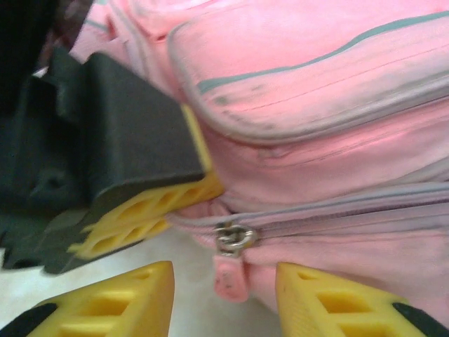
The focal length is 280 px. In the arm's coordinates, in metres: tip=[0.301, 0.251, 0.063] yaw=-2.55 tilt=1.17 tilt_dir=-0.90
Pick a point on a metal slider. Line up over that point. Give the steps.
Metal slider: pixel (235, 238)
Where the gripper would land: (239, 304)
Error right in the image: about 0.003 m
Error up in the image: about 0.016 m
Image right, in the arm's axes = (cos(yaw), sin(yaw)) = (cos(-2.55), sin(-2.55)) = (-0.830, -0.558)
Image up, in the arm's axes = (-sin(yaw), cos(yaw)) = (0.558, -0.830)
Move = error right * image right + error up * image up = 0.003 * (-0.830, -0.558) + 0.016 * (0.558, -0.830) = (0.006, -0.015) m
New position = tip + move = (0.301, 0.251) + (0.006, -0.015) = (0.307, 0.236) m
Length of the move = sqrt(0.006^2 + (-0.015)^2) = 0.016 m
Lined up to begin with (within 0.02 m)? 0.016 < 0.02, so yes
